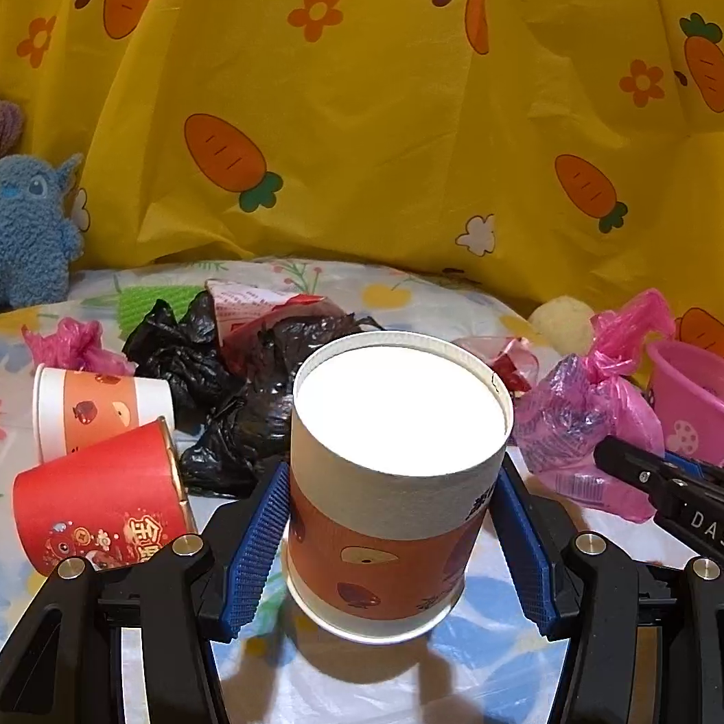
In this image, is the white paper cup at (x=400, y=421) narrower than 10 centimeters?
=> yes
What's the range from the camera to the pink plastic basin? Give it in centimetres.
=> 29.1 centimeters
Camera-to-white paper cup at (x=400, y=421) range? Give it in centimetres.
=> 9.4 centimeters
camera to the pink plastic bag at (x=583, y=403) distance pls
Give it in centimetres.
=> 17.8 centimeters
